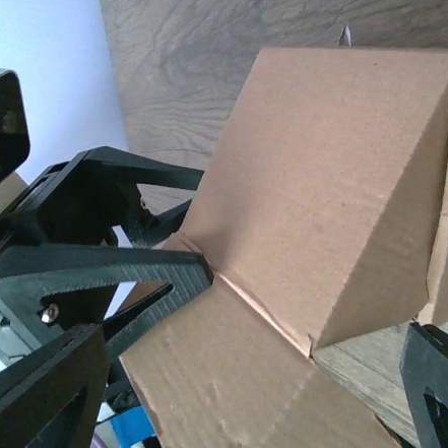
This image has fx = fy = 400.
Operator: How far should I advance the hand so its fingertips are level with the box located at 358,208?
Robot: The approach depth from the fingertips to the box located at 358,208 is about 4.1cm.
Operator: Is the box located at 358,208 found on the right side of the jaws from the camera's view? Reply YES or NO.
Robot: YES
